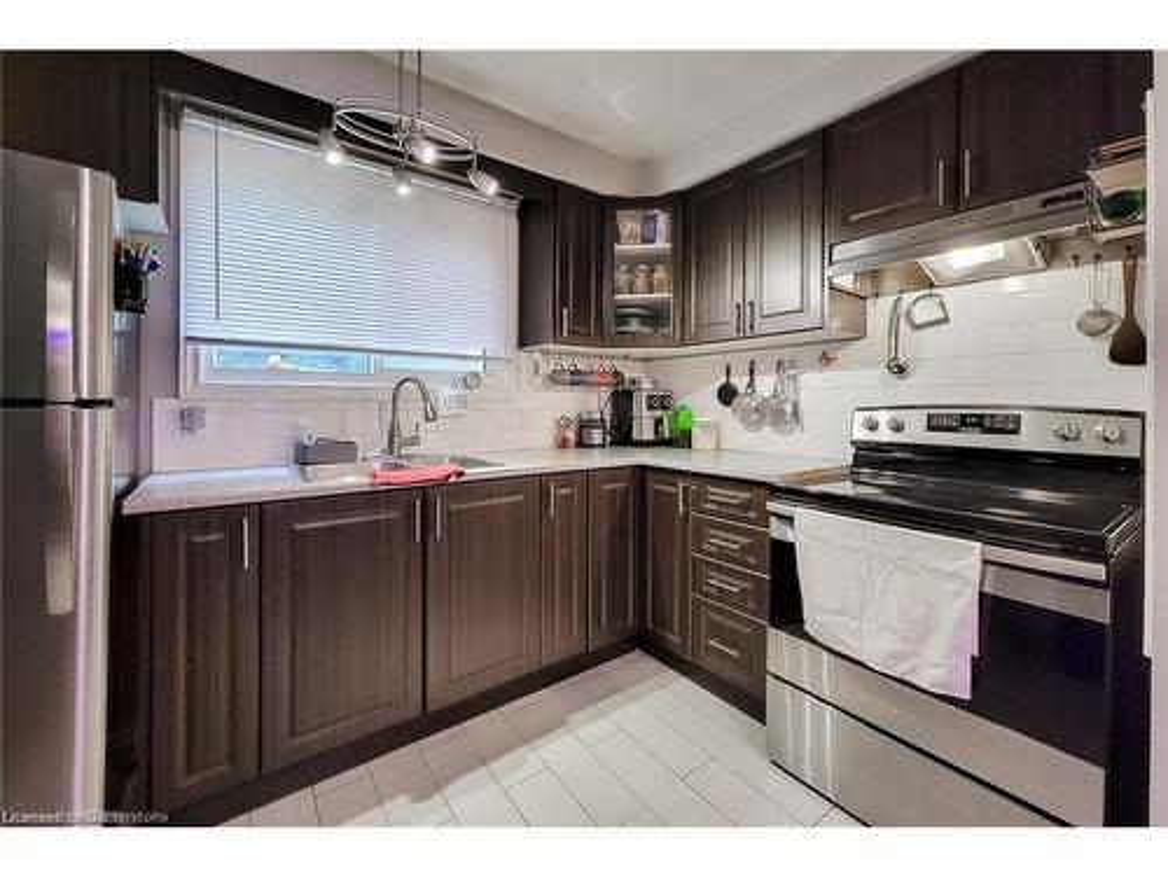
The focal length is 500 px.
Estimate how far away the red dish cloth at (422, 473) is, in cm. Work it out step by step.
Endpoints: (369, 478), (464, 471)
Actual size ≈ 31.2 cm
Size in pixels = √((464 − 369)² + (478 − 471)²) = 95 px
Distance from the camera = focal length × actual size ÷ size in pixels = 500 × 31.2 ÷ 95 = 164.2 cm
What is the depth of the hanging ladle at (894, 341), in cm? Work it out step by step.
Endpoints: (895, 296), (901, 378)
Actual size ≈ 32.2 cm
Size in pixels = √((901 − 895)² + (378 − 296)²) = 82 px
Distance from the camera = focal length × actual size ÷ size in pixels = 500 × 32.2 ÷ 82 = 196.3 cm
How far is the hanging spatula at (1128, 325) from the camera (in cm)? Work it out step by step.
Endpoints: (1128, 246), (1128, 366)
Actual size ≈ 34.0 cm
Size in pixels = 366 − 246 = 120 px
Distance from the camera = focal length × actual size ÷ size in pixels = 500 × 34.0 ÷ 120 = 141.7 cm
